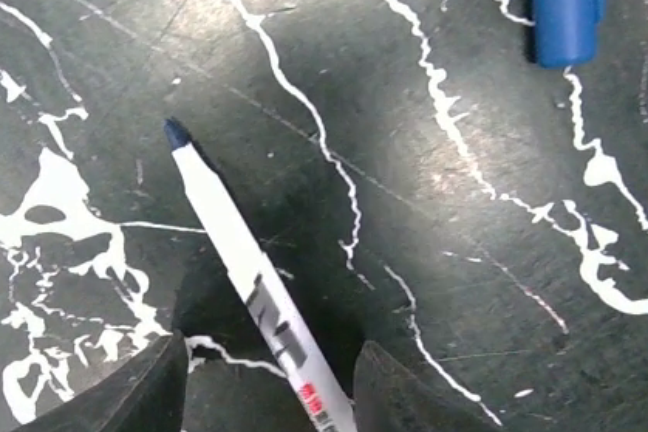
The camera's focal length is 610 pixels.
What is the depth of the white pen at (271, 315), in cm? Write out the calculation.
Real span ≈ 1.0 cm
Opposite edges: (257, 324), (293, 303)
Span in the image = √((293 - 257)² + (324 - 303)²) = 42 px
Distance = focal length · real span / span in the image = 610 · 1.0 / 42 = 14.5 cm
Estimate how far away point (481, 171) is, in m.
0.134
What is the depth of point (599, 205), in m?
0.136
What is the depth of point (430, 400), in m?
0.101
